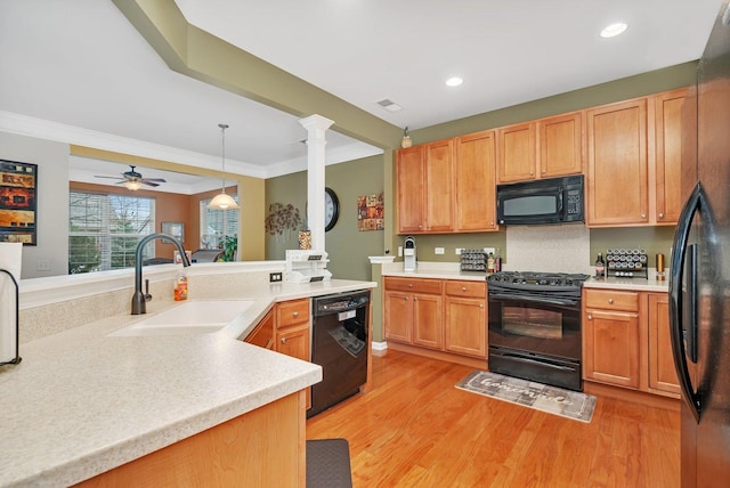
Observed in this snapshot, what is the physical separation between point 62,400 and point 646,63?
13.0ft

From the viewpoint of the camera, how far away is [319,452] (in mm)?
1184

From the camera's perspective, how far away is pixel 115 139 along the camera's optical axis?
4457 millimetres

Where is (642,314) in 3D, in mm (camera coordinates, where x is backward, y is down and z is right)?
(-2502, 516, 2041)

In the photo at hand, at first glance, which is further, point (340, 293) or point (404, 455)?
point (340, 293)

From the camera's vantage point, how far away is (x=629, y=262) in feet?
9.64

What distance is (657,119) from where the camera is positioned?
267cm

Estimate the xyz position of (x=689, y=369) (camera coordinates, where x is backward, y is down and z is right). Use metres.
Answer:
(-1.04, 0.38, 0.99)

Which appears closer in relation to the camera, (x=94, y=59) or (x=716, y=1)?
(x=716, y=1)

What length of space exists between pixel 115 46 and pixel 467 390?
3.77 meters

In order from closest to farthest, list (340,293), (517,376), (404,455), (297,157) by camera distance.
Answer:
(404,455)
(340,293)
(517,376)
(297,157)

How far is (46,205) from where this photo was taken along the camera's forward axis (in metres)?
3.85

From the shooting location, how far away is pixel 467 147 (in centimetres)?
362

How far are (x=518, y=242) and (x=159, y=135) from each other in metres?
4.62

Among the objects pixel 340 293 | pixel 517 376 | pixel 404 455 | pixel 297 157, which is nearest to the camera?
pixel 404 455

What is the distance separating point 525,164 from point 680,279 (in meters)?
2.49

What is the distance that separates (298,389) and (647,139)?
3301 millimetres

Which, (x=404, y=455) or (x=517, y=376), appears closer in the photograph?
(x=404, y=455)

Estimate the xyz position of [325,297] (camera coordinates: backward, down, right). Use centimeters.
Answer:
(-244, 38, -28)

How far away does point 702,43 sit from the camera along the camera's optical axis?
2.46 metres

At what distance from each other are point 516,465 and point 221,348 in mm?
1781

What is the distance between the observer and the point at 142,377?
776 mm

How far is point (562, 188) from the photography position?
3049mm
